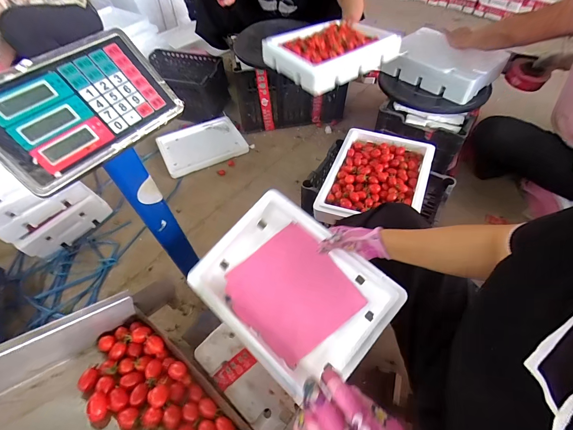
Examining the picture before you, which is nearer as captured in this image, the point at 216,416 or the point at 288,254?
the point at 216,416

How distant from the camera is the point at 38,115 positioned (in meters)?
0.376

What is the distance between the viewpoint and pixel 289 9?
1211mm

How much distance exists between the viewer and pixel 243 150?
1258 mm

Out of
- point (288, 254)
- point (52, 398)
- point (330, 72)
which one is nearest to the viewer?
point (52, 398)

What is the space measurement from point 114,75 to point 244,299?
0.453 metres

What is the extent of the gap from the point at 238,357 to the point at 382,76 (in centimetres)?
104.9

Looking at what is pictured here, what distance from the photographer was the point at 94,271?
944mm

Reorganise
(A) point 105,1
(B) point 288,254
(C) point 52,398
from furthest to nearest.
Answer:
1. (A) point 105,1
2. (B) point 288,254
3. (C) point 52,398

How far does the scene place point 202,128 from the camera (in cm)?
133.6

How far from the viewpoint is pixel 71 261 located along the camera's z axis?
3.148ft

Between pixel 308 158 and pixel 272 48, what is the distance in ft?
1.613

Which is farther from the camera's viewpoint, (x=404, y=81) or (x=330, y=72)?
(x=404, y=81)

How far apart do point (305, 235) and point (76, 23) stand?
1.326 meters

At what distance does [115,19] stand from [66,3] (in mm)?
423

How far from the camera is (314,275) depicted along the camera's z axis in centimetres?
63.6

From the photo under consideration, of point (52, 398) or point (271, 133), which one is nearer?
point (52, 398)

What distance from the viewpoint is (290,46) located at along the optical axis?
0.826 m

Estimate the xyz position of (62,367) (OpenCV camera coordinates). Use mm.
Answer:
(-341, 231, 440)

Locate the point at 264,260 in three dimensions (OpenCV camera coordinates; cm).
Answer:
(-4.7, 9.7, 62.4)

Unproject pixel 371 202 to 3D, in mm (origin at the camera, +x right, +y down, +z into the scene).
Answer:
(226, -34, 770)

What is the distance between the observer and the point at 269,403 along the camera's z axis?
21.93 inches

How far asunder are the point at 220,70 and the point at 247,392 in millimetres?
1260
